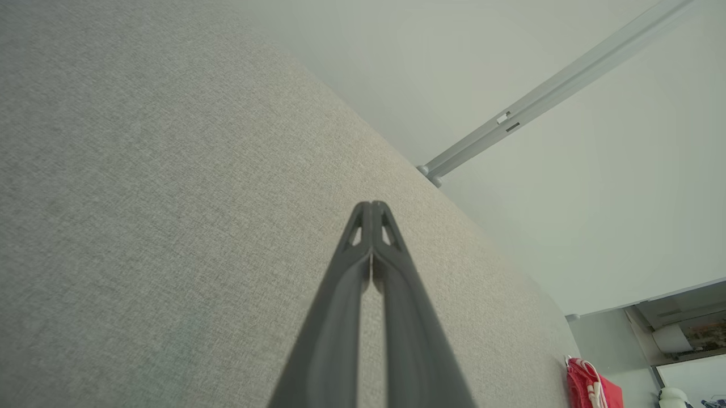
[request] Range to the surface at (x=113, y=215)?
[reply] about 15.6 cm
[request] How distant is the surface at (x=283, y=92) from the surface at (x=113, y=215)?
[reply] about 21.5 cm
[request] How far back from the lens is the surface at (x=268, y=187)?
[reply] about 23.5 cm
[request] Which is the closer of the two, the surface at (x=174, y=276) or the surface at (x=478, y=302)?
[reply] the surface at (x=174, y=276)
